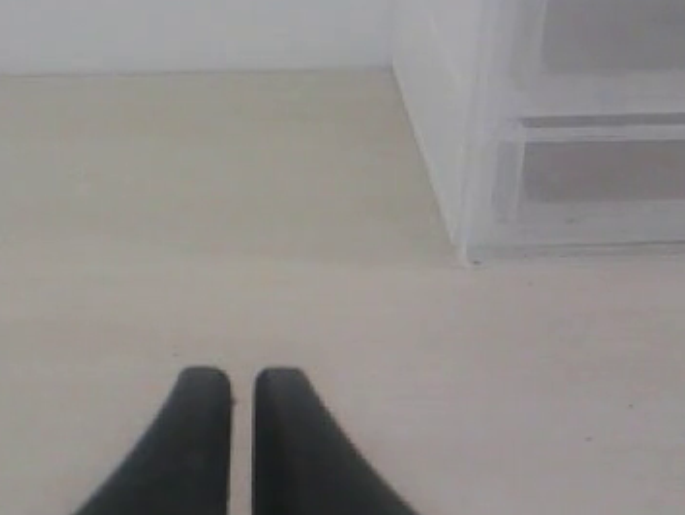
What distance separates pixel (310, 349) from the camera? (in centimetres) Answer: 42.7
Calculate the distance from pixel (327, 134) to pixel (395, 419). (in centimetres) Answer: 25.6
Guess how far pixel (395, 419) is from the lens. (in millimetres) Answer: 393
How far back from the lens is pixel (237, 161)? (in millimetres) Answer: 572
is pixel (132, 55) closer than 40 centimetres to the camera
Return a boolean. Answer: false
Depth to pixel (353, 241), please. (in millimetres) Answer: 501
